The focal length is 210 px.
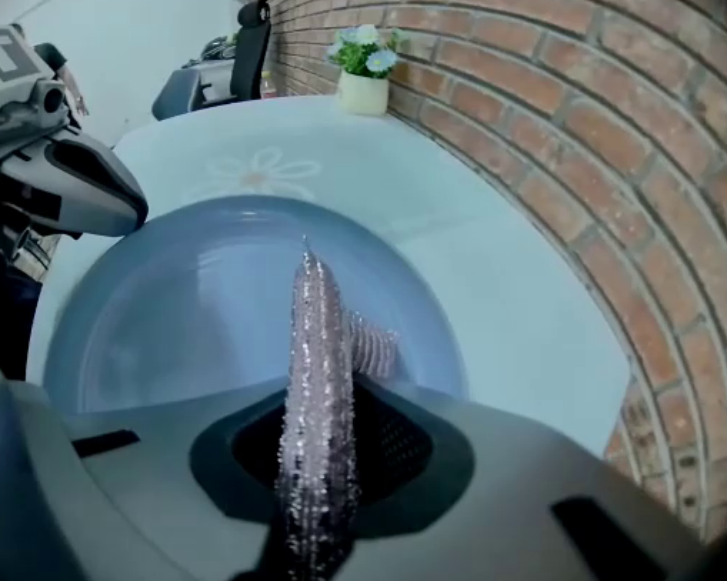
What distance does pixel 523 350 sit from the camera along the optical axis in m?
0.16

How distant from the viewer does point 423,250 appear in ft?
0.62

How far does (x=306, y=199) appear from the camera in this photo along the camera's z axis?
19.6cm

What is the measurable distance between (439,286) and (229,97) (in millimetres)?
1384

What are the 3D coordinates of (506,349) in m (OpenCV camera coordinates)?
(0.111, 0.046, 0.154)

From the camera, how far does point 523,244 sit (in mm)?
229

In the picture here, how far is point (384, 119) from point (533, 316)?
1.422ft

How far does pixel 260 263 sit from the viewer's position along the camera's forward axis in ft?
0.48

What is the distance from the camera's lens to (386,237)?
0.19 metres

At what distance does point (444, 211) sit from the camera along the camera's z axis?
22.6cm

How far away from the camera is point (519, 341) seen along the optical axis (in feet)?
0.52

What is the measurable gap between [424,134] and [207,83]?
1.68 metres

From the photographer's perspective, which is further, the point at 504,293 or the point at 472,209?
the point at 472,209

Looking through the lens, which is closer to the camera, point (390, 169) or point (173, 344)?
point (173, 344)

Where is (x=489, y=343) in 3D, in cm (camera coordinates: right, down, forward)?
(9.5, 4.1, 15.4)

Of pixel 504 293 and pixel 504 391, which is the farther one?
pixel 504 293

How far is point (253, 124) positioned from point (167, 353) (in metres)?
0.37
